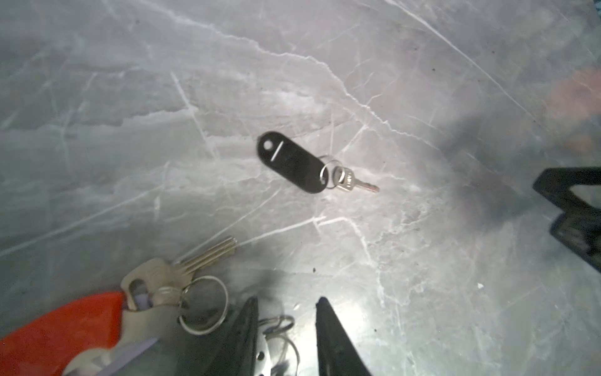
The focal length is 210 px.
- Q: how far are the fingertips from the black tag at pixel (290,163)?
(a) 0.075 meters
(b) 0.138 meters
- a
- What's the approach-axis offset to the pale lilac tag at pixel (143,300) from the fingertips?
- 0.006 meters.
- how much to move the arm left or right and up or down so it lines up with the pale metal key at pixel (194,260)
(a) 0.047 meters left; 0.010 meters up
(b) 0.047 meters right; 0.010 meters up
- a
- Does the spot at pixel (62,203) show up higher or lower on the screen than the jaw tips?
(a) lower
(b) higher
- b
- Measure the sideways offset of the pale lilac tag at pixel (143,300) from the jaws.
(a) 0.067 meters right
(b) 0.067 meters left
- b
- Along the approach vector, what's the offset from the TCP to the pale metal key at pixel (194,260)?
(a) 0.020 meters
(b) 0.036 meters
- a
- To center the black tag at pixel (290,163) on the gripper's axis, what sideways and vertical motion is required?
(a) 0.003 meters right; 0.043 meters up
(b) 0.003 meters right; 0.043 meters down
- a
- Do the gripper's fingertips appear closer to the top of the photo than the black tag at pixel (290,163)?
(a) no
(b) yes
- a
